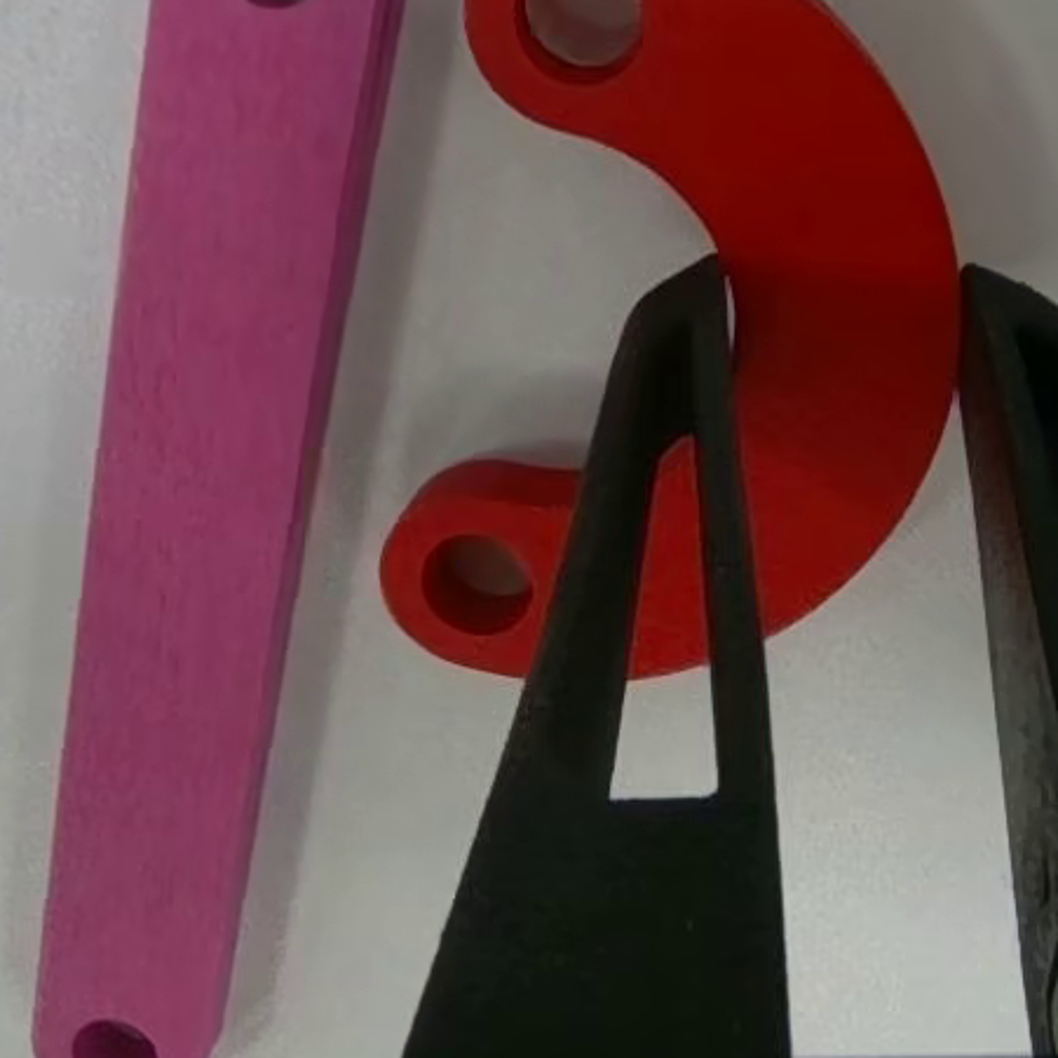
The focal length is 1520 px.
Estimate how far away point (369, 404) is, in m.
0.137
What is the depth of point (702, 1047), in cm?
6.7
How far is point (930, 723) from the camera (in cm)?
14.3
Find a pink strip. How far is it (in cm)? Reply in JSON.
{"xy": [270, 66], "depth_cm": 12.1}
